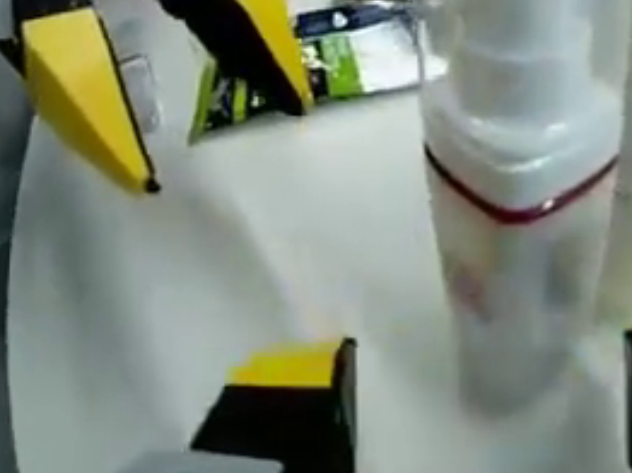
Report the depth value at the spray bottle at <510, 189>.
I'd estimate 0.067 metres.
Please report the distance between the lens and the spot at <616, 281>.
That's 0.122 metres.
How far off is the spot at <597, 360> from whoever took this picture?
I'd estimate 0.128 metres.
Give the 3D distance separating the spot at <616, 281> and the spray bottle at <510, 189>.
Looks like 0.079 metres.
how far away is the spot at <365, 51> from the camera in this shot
I'd say 0.272 metres.
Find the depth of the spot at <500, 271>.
The depth is 0.081 metres.
